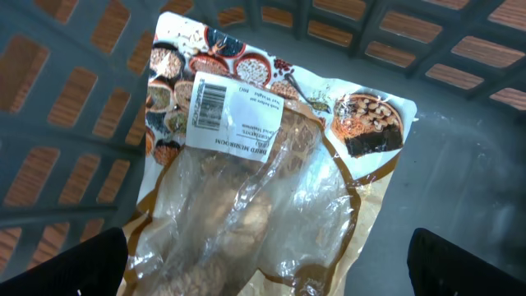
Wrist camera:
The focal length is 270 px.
1. am i left of the snack bag at <218, 229>
Yes or no?
no
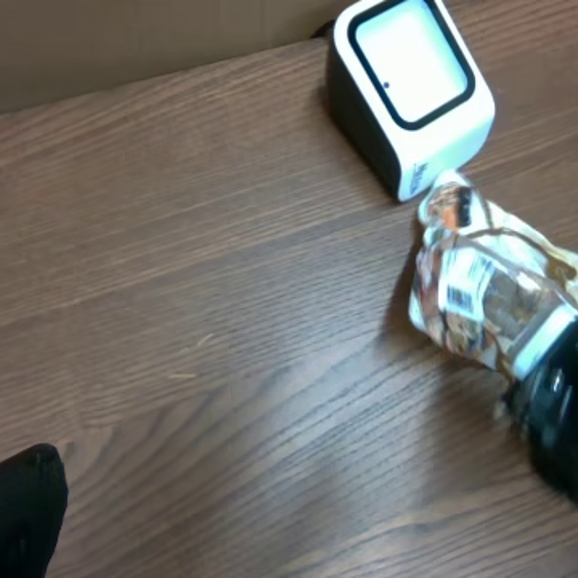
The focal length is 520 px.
2. am i left of the white barcode scanner at <411, 101>
Yes or no?
yes
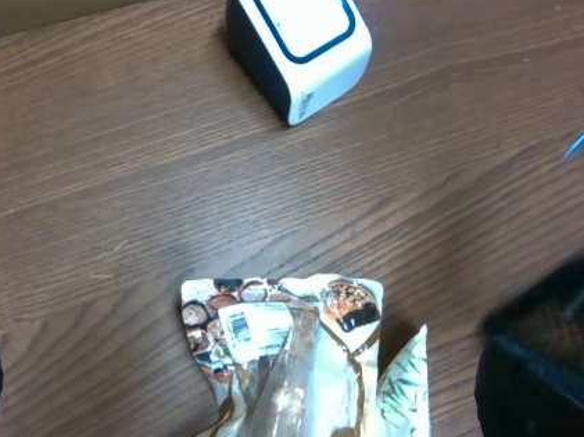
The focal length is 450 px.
3. am i left of the white barcode scanner at <300, 39>
Yes or no?
yes
